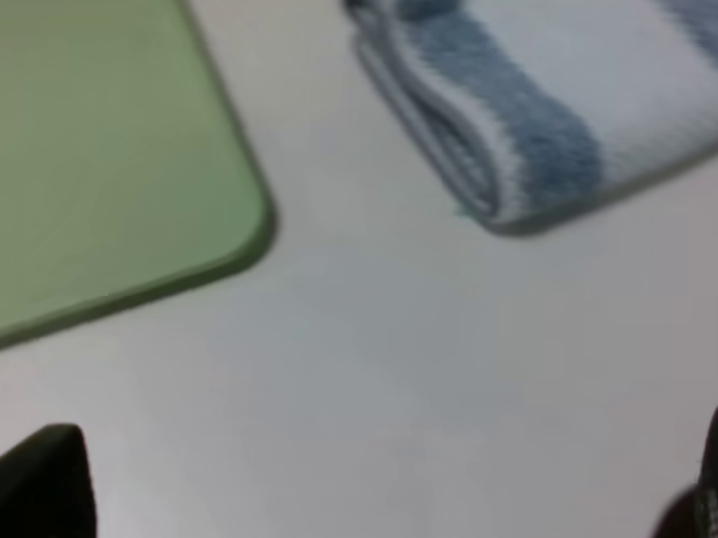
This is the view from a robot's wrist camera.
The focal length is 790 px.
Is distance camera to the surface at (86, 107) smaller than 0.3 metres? No.
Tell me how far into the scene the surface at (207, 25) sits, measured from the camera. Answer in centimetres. 48.0 centimetres.
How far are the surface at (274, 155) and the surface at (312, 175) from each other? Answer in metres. 0.025 metres
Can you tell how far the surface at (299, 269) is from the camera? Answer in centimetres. 39.8 centimetres or so.
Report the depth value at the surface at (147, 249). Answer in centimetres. Approximately 40.2 centimetres.
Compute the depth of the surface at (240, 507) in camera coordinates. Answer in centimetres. Depth: 34.1 centimetres.
